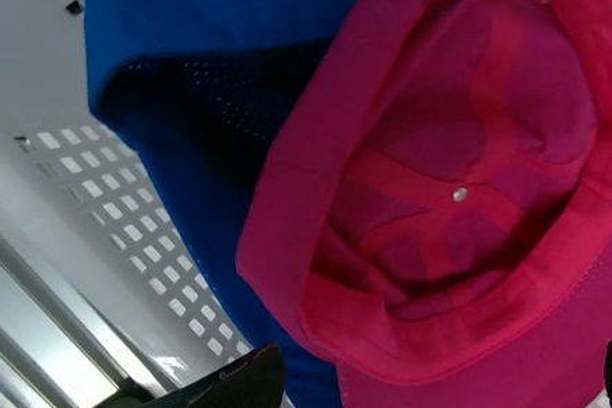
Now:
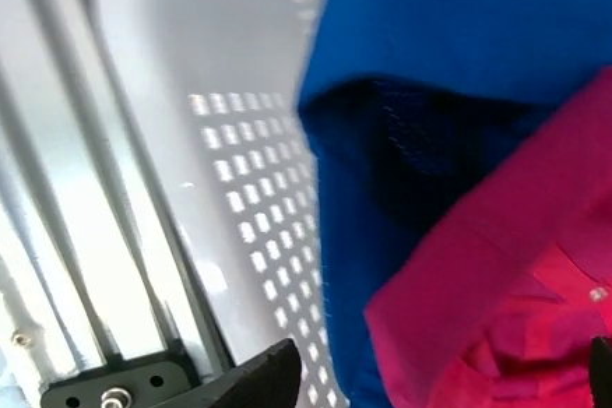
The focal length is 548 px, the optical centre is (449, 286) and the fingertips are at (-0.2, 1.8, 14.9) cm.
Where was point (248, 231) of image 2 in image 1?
[118, 240]
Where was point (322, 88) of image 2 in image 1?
[102, 83]
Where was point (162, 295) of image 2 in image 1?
[97, 341]
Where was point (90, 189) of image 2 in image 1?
out of view
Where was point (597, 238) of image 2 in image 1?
[425, 141]
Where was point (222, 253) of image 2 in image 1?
[98, 267]
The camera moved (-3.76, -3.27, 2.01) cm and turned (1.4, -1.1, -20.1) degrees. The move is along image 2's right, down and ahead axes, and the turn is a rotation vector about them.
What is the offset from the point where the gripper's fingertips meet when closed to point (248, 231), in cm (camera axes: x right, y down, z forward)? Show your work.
Same point in image 1: (118, 240)
Lens distortion: small
Corrected for the turn = (118, 240) rotated by (-1.4, 1.1, 20.1) degrees = (166, 146)
Disparity in y = 146 - 231 = -85 px
Pixels from centre = 146 - 286 = -140 px
Depth = (focal length * move down - pixels from centre * move ahead) / disparity = (548 * (-3.27) - (-140) * 2.01) / (-85) = (-1791.96 - (-281.4)) / (-85) = -1510.56 / (-85) = 17.8 cm
Right of the camera = (x - centre x) * depth / focal length = (248 - 449) * 17.8 / 548 = -6.5 cm
Down from the camera = (y - centre y) * depth / focal length = (231 - 286) * 17.8 / 548 = -1.8 cm
Offset = (right, down, depth) - fingertips = (-6.5, -1.8, 17.8) - (-0.2, 1.8, 14.9) = (-6.3, -3.6, 2.9) cm
Would the fingertips close on that exact spot? no
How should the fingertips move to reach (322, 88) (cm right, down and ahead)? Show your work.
Same point in image 1: (102, 83)
Lens distortion: small
Corrected for the turn = (102, 83) rotated by (-1.4, 1.1, 20.1) degrees = (206, -3)
Disparity in x = 206 - 322 = -116 px
Pixels from centre = 206 - 449 = -243 px
Depth = (focal length * move right - pixels from centre * move ahead) / disparity = (548 * (-3.76) - (-243) * 2.01) / (-116) = (-2060.48 - (-488.43)) / (-116) = -1572.05 / (-116) = 13.6 cm
Right of the camera = (x - centre x) * depth / focal length = (322 - 449) * 13.6 / 548 = -3.2 cm
Down from the camera = (y - centre y) * depth / focal length = (88 - 286) * 13.6 / 548 = -4.9 cm
Offset = (right, down, depth) - fingertips = (-3.2, -4.9, 13.6) - (-0.2, 1.8, 14.9) = (-3.0, -6.7, -1.3) cm
Would the fingertips close on that exact spot? no
